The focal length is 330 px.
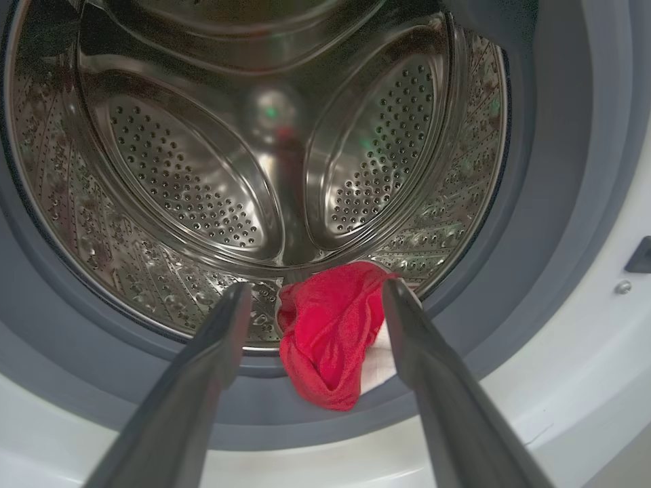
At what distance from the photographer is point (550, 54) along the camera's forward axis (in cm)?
14.6

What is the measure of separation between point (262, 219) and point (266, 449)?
37.0 centimetres

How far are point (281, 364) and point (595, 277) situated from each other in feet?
0.716

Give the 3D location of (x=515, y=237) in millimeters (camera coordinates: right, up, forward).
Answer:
(111, 3, 195)

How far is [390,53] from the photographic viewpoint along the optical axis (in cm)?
43.6

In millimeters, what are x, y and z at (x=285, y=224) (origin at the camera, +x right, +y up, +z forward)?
(-65, 31, 553)

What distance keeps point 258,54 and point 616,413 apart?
498mm

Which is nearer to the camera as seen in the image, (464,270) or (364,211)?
(464,270)

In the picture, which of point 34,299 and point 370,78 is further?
point 370,78

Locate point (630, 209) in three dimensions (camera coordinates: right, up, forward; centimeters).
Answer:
(15.5, 1.8, 16.7)

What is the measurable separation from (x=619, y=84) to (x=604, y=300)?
0.415ft

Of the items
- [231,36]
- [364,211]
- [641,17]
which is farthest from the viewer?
[364,211]

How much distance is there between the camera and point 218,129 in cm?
46.7

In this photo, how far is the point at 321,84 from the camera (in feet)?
1.471

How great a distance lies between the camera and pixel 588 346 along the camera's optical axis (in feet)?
0.701

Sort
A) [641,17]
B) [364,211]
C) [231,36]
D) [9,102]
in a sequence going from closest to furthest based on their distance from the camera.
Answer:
[641,17], [9,102], [231,36], [364,211]

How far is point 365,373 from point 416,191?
1.206 ft

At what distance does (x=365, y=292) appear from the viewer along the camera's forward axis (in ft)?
0.844

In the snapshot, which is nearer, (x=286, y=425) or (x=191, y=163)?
(x=286, y=425)

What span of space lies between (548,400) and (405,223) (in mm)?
335

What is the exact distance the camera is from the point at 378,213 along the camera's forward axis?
0.551 meters

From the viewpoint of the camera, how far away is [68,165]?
0.391m

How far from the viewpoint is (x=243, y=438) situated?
221mm
